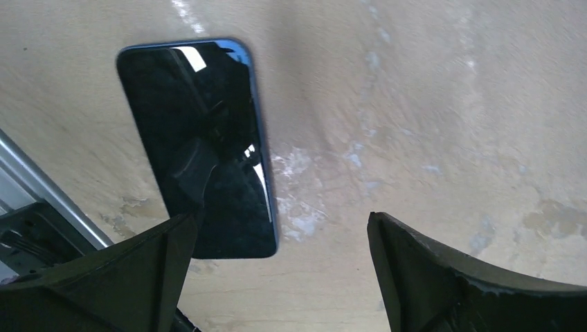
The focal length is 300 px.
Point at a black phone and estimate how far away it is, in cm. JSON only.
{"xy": [186, 79], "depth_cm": 15.3}
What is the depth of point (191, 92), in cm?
15.7
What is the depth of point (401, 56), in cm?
14.6
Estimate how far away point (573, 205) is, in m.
0.185
